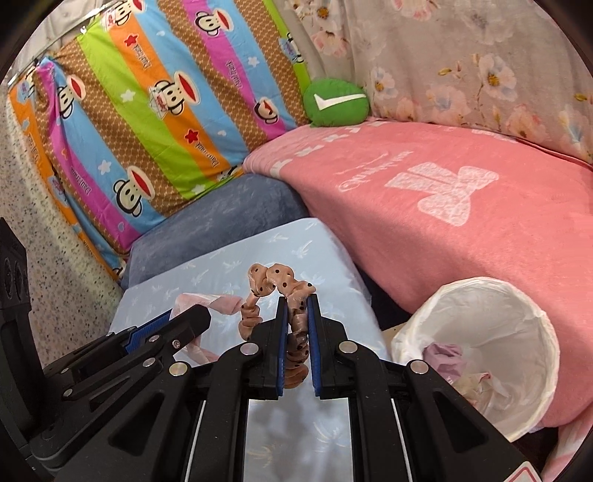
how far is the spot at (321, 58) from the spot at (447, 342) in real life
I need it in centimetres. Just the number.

135.2

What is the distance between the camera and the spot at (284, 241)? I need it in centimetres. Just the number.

52.0

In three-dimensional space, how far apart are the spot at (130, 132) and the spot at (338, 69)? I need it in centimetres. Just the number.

107.4

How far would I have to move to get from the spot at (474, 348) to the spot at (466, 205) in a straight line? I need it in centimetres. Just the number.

28.4

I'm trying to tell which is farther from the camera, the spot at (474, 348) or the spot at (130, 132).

spot at (130, 132)

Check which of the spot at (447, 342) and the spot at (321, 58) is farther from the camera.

spot at (321, 58)

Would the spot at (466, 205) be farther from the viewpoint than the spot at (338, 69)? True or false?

false

